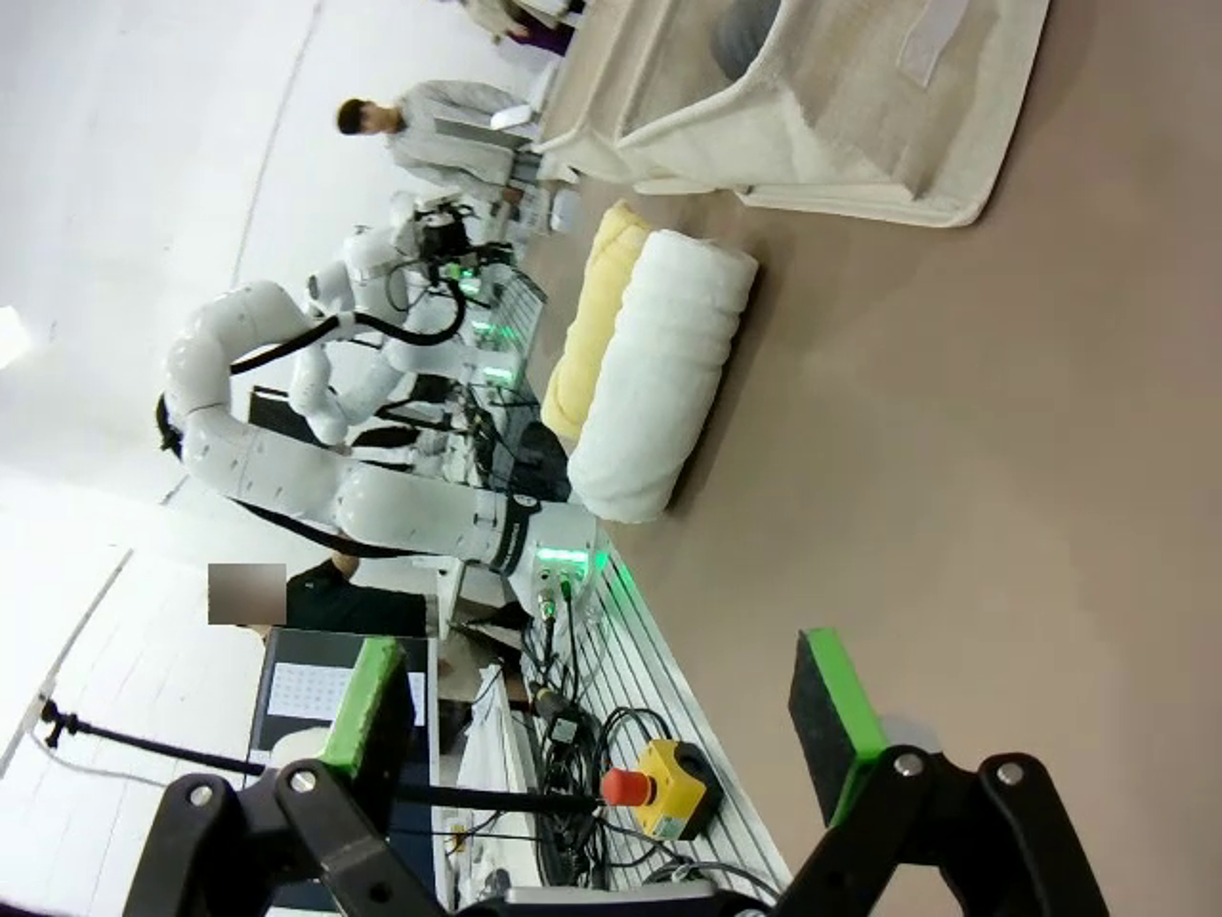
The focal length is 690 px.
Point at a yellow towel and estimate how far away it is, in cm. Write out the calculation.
Position in the image: (621, 237)
Endpoints: (554, 430), (631, 210)
Apparent size = sqrt((631 - 554)**2 + (430 - 210)**2) = 233 px
Physical size ~ 21.6 cm
Distance from the camera = focal length * physical size / apparent size = 690 * 21.6 / 233 = 64.0 cm
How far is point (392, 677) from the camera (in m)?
0.132
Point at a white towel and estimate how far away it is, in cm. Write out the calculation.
Position in the image: (684, 297)
Endpoints: (611, 519), (703, 244)
Apparent size = sqrt((703 - 611)**2 + (519 - 244)**2) = 290 px
Physical size ~ 20.4 cm
Distance from the camera = focal length * physical size / apparent size = 690 * 20.4 / 290 = 48.5 cm
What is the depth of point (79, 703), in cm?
267.9
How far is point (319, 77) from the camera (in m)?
3.860
